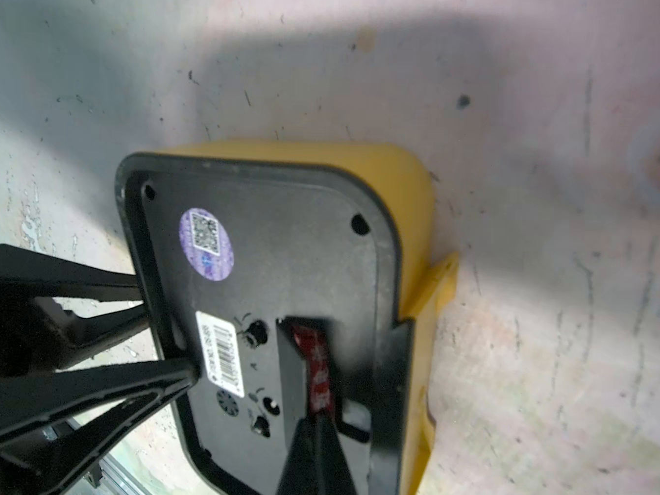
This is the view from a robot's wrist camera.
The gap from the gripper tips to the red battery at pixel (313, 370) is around 1.8 cm.
